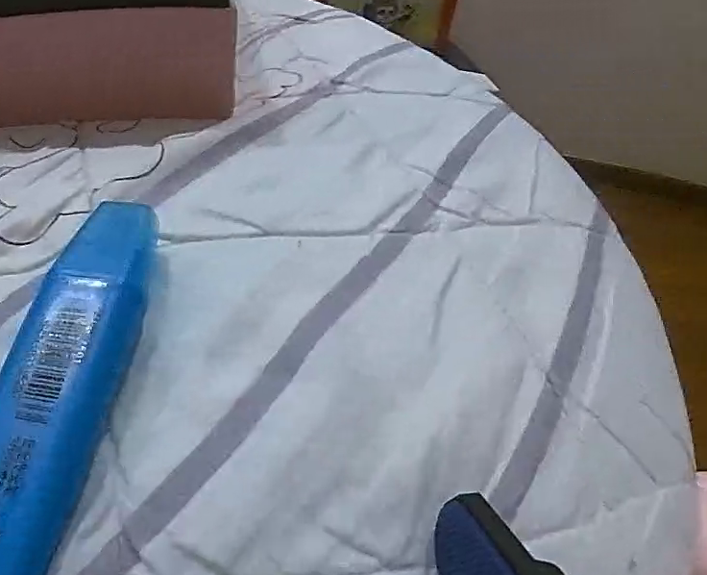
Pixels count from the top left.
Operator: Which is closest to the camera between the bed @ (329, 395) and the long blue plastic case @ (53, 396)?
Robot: The long blue plastic case
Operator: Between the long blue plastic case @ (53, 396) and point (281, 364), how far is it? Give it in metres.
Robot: 0.051 m
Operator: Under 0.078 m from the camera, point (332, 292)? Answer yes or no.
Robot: No
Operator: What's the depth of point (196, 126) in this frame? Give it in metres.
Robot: 0.207 m
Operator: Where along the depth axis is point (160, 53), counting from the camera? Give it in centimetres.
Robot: 19.4 cm
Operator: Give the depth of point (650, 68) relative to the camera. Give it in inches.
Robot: 63.3 in
